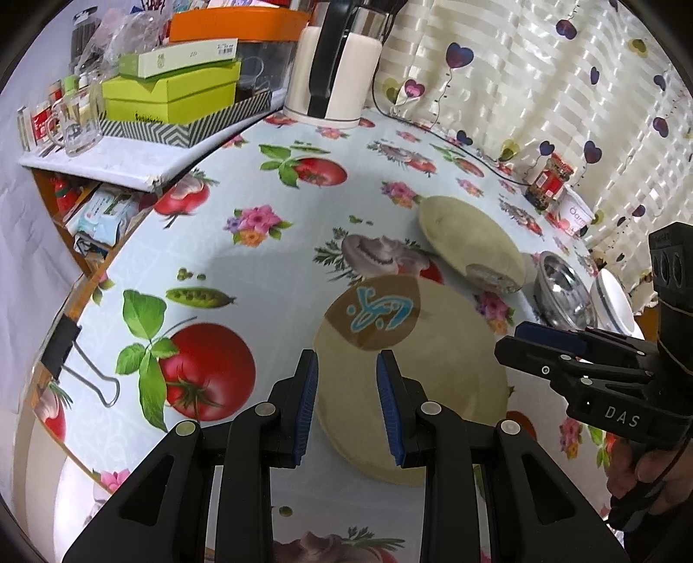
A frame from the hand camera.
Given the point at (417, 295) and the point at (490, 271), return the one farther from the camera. the point at (490, 271)
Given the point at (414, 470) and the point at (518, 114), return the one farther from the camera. the point at (518, 114)
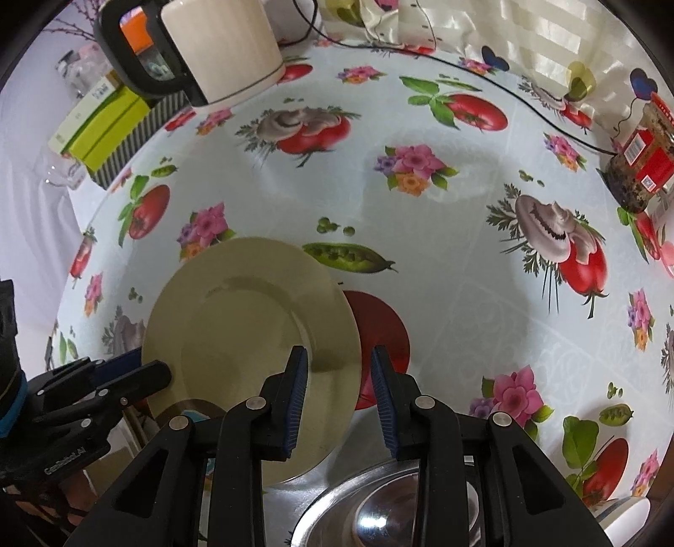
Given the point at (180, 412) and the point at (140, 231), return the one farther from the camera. the point at (140, 231)
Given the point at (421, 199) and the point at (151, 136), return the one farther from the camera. the point at (151, 136)
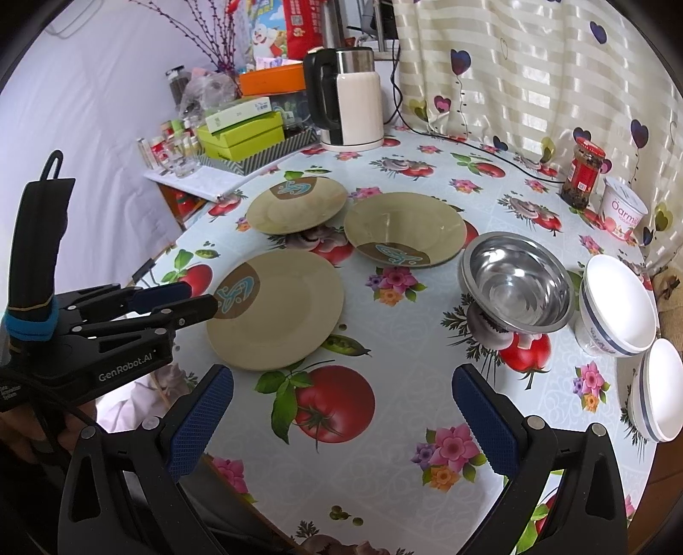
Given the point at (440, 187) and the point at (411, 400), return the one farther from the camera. the point at (440, 187)
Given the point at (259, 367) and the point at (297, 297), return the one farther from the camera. the point at (297, 297)
